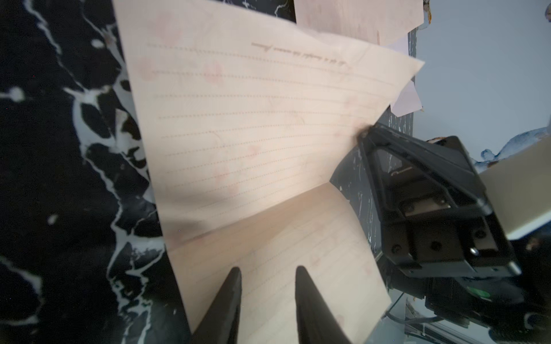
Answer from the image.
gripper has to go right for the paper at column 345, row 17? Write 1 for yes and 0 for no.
1
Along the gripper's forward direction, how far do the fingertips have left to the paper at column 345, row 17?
Approximately 208 millimetres
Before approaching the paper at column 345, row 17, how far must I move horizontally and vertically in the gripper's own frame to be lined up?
Right: 88 millimetres; up: 133 millimetres
